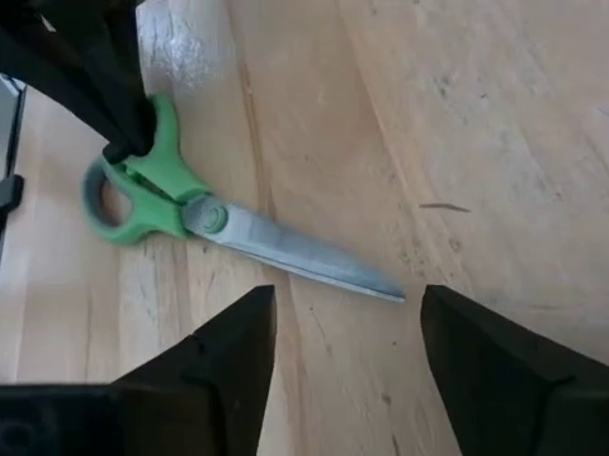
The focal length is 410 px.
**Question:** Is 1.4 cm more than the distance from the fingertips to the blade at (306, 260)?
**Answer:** No.

